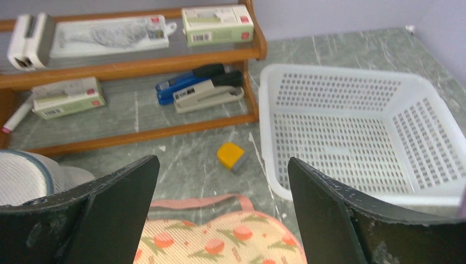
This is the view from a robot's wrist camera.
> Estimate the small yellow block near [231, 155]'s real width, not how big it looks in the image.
Around 5.4 cm.
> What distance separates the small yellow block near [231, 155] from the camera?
Around 44.3 cm.
